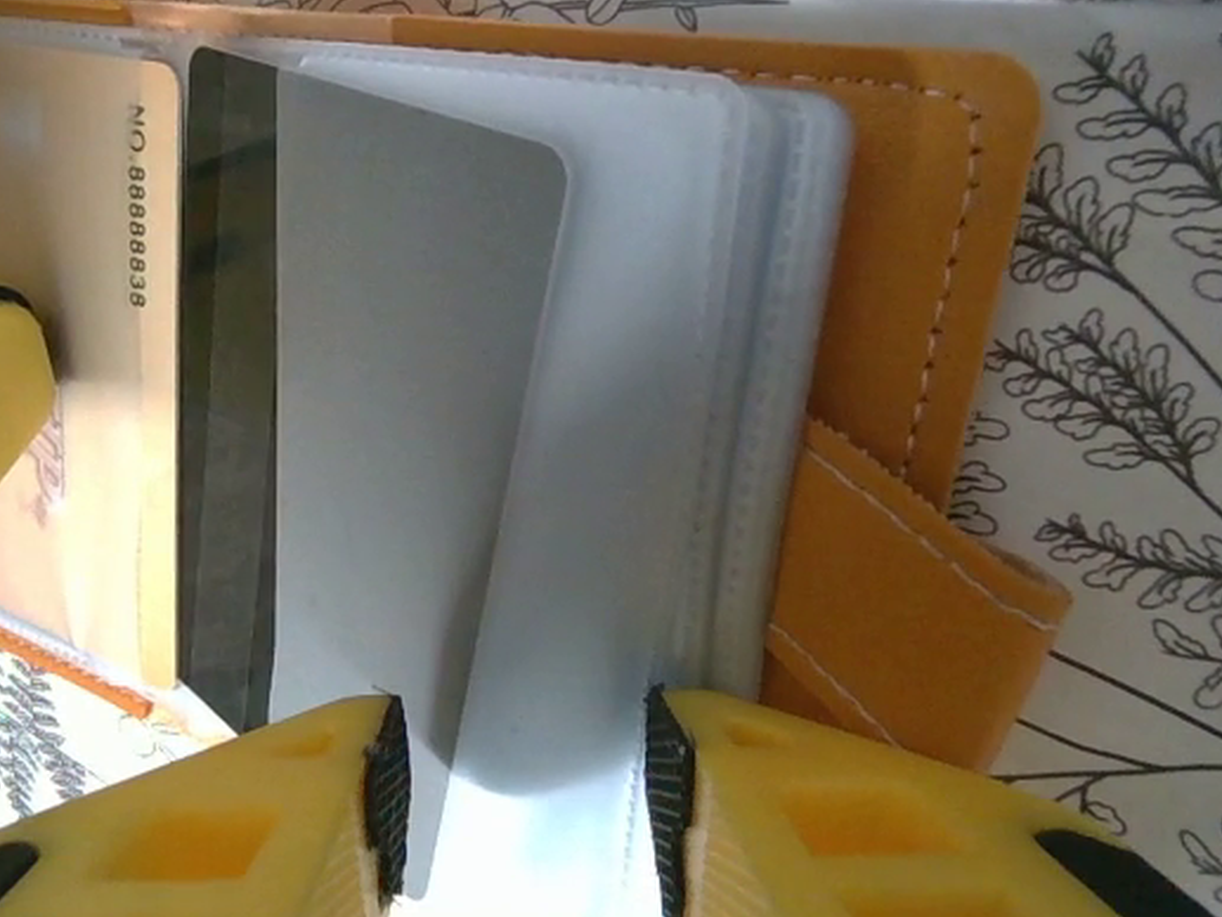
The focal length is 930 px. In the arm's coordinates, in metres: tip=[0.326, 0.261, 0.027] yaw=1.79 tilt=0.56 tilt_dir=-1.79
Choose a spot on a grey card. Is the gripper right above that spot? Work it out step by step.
Grey card: pixel (417, 431)
Spot straight below the gripper: (533, 729)
Offset right in the picture ≈ -0.013 m
Offset up in the picture ≈ 0.030 m
Picture right, in the arm's axes = (cos(yaw), sin(yaw)) = (cos(1.79), sin(1.79)) = (-0.217, 0.976)
Picture up, in the arm's axes = (-sin(yaw), cos(yaw)) = (-0.976, -0.217)
Move = offset right · picture right + offset up · picture up = -0.013 · (-0.217, 0.976) + 0.030 · (-0.976, -0.217) = (-0.026, -0.019) m
New position = tip + move = (0.326, 0.261) + (-0.026, -0.019) = (0.300, 0.242) m
Distance to move = √((-0.026)² + (-0.019)²) = 0.032 m
Lined up (within 0.02 m)? 0.032 ≥ 0.02, so no
